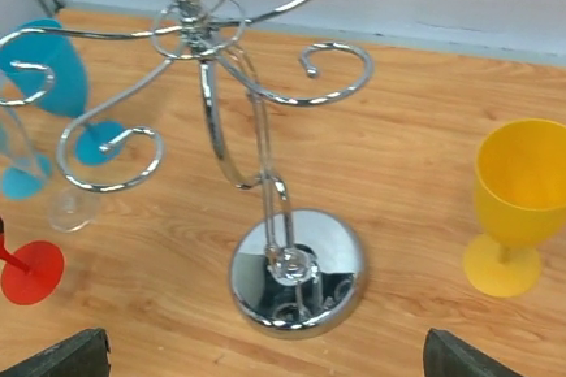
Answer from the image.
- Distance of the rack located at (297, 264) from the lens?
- About 56.9cm.
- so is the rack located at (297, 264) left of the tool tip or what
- No.
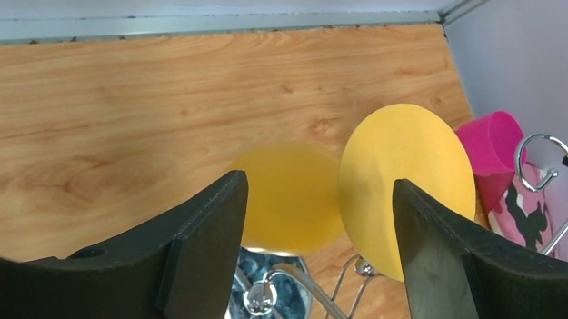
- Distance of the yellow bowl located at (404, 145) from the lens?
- About 15.8cm.
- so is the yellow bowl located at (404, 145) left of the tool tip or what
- No.
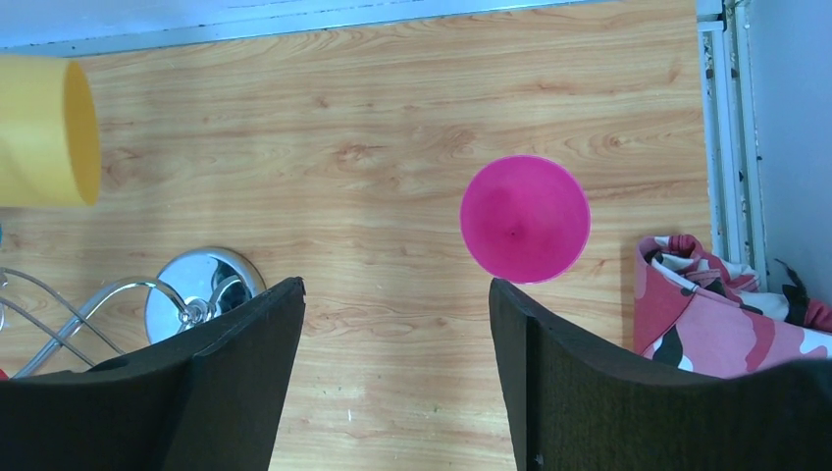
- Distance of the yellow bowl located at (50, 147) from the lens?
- About 21.5cm.
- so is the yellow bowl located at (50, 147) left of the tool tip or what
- Yes.
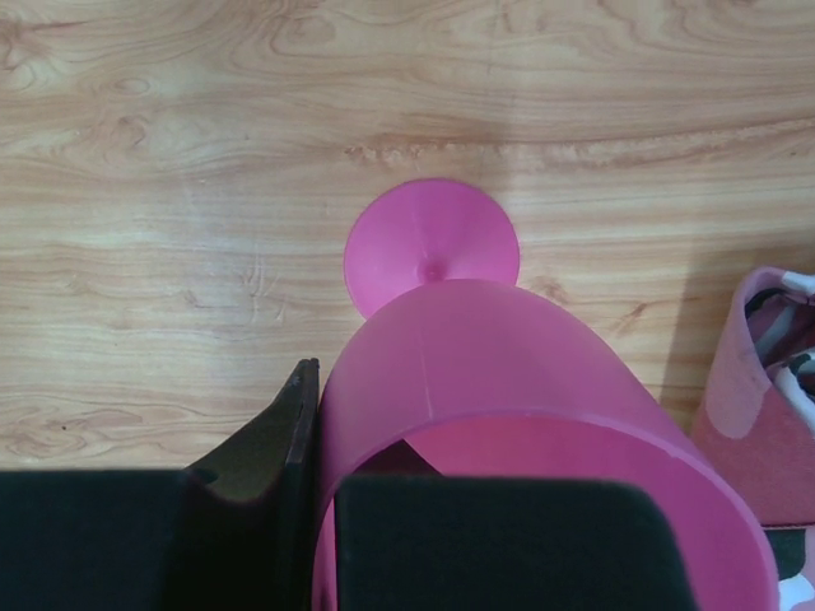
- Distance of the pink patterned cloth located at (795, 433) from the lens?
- About 18.2cm.
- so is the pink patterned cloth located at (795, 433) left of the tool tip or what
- No.
